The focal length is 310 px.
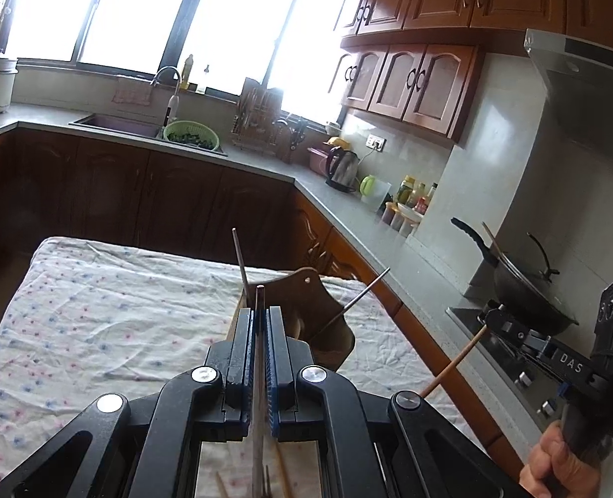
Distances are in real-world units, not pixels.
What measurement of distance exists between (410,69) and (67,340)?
5.164 feet

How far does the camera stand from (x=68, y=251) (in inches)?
17.67

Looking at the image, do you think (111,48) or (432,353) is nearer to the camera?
(432,353)

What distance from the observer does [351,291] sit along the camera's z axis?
77.3 centimetres

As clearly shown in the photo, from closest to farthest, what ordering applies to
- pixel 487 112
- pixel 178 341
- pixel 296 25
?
pixel 178 341, pixel 487 112, pixel 296 25

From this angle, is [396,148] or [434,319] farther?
[396,148]

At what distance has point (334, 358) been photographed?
0.37m

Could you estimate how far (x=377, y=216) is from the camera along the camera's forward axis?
1449mm

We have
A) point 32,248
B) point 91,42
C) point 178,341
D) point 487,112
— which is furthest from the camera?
point 91,42

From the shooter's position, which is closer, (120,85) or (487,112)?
(487,112)

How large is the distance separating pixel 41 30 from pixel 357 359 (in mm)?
2481

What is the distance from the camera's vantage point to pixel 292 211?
4.806 ft

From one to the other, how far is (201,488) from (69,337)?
0.876ft

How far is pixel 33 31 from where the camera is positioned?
100.1 centimetres

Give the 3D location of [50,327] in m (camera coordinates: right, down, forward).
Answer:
(-0.349, 0.117, 0.306)

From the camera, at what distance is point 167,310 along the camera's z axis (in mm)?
456

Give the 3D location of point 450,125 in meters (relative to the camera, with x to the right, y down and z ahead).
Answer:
(0.570, -0.459, 1.019)

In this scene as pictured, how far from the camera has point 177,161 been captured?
1.24 m

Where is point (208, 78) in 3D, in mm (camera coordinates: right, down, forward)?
(-595, -1094, 1669)

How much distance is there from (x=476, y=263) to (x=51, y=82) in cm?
235.9

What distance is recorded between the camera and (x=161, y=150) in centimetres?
119.0

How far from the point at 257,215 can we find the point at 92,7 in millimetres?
1794

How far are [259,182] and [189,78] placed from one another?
841mm
